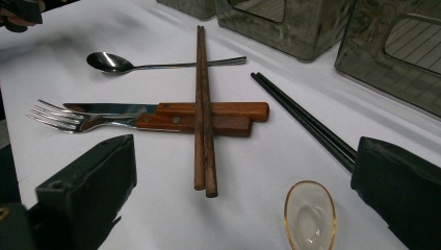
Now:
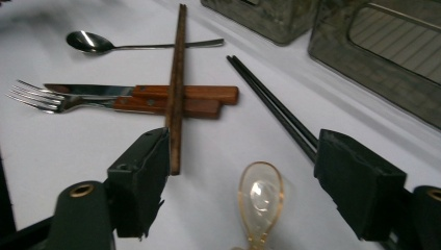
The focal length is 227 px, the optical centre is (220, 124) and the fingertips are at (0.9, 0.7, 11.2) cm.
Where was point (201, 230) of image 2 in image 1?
out of view
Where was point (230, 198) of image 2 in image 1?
[273, 223]
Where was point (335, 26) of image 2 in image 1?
[366, 39]
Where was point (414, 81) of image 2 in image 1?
out of view
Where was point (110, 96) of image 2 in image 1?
[132, 114]
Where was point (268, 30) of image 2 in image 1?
[292, 47]
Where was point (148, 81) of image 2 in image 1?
[171, 99]
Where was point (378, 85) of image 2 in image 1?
[417, 98]
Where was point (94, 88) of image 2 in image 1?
[114, 106]
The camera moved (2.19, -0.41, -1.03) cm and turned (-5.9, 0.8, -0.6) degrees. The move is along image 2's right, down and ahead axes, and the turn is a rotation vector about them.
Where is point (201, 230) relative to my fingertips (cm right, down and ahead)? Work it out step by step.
In image 1: out of view, so can't triangulate
Depth ≈ 14.0 cm
Right of the camera = (x − centre x) × depth ÷ focal length = (201 − 220) × 14.0 ÷ 227 = -1.2 cm
Down from the camera = (y − centre y) × depth ÷ focal length = (230 − 124) × 14.0 ÷ 227 = 6.5 cm
Offset = (right, down, depth) − fingertips = (-1.2, 6.5, 14.0) − (0.9, 0.7, 11.2) = (-2.1, 5.8, 2.8) cm
If I closed now, would that point be between the fingertips? no
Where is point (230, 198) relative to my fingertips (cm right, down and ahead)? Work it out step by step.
In image 1: (273, 223)
Lens distortion: small
Corrected for the turn = (273, 223) rotated by (5.9, -0.8, 0.6) degrees = (267, 197)
Shift in x = 267 − 230 = 37 px
Pixels from centre = 267 − 220 = 47 px
Depth = (focal length × move right − pixels from centre × move ahead) ÷ shift = (227 × 2.19 − 47 × (-1.03)) ÷ 37 = (497.13 − (-48.41)) ÷ 37 = 545.54 ÷ 37 = 14.7 cm
Right of the camera = (x − centre x) × depth ÷ focal length = (230 − 220) × 14.7 ÷ 227 = 0.6 cm
Down from the camera = (y − centre y) × depth ÷ focal length = (198 − 124) × 14.7 ÷ 227 = 4.8 cm
Offset = (right, down, depth) − fingertips = (0.6, 4.8, 14.7) − (0.9, 0.7, 11.2) = (-0.3, 4.1, 3.5) cm
If I closed now, would that point be between the fingertips? no
